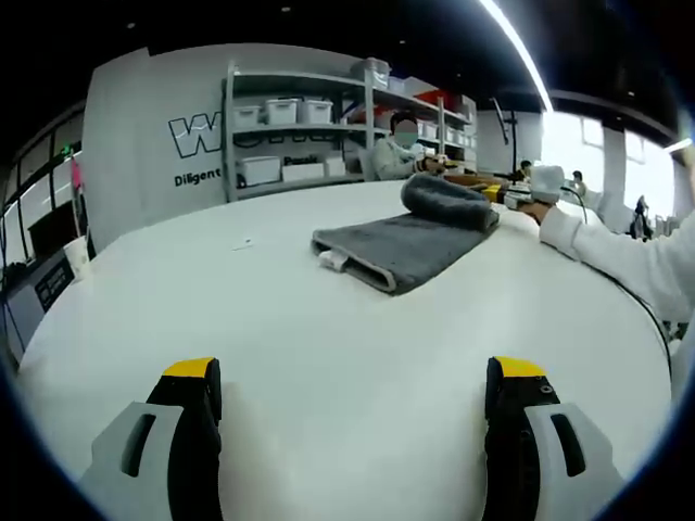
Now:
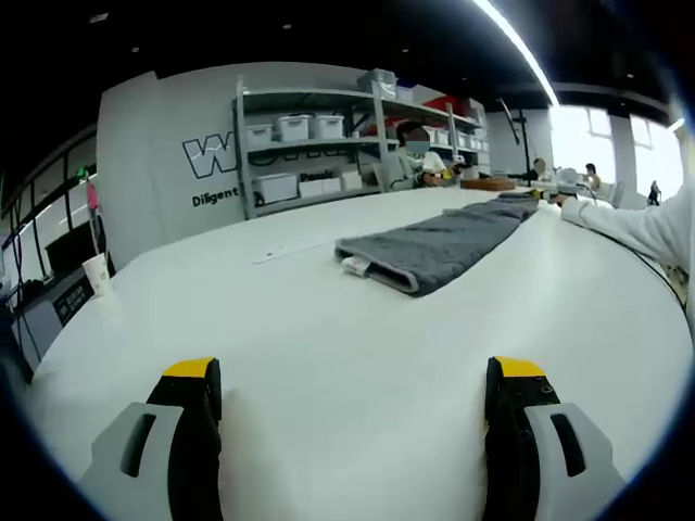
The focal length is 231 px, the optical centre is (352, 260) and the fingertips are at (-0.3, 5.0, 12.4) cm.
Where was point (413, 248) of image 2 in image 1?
[391, 243]
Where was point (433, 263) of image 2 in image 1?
[411, 261]
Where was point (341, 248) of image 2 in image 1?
[318, 240]
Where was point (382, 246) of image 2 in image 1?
[360, 240]
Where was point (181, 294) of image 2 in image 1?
[160, 282]
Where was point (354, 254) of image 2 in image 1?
[331, 248]
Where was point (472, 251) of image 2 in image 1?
[450, 250]
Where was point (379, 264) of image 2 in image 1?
[356, 259]
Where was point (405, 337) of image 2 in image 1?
[381, 336]
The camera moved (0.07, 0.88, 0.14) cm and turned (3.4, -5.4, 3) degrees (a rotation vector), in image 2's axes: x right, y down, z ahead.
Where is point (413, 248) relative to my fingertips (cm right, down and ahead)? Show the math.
Same point in image 1: (391, 243)
Lens distortion: small
Without the rotation = (391, 243) rotated by (-3.4, 5.4, -3) degrees = (413, 254)
Parallax in y = 254 - 248 = 6 px, too small to triangulate
Estimated depth ≈ 28.9 cm
Right of the camera ≈ 7.8 cm
Down from the camera ≈ -1.5 cm
Offset = (right, down, depth) - fingertips = (7.8, -1.5, 28.9) - (-0.3, 5.0, 12.4) = (8.1, -6.5, 16.5) cm
Would closing now pinch that exact spot? no
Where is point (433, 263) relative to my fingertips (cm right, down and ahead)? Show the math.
Same point in image 1: (411, 261)
Lens distortion: small
Without the rotation = (411, 261) rotated by (-3.4, 5.4, -3) degrees = (435, 271)
Parallax in y = 271 - 263 = 8 px, too small to triangulate
Estimated depth ≈ 23.7 cm
Right of the camera ≈ 8.8 cm
Down from the camera ≈ 0.4 cm
Offset = (right, down, depth) - fingertips = (8.8, 0.4, 23.7) - (-0.3, 5.0, 12.4) = (9.1, -4.6, 11.3) cm
Would closing now pinch that exact spot? no
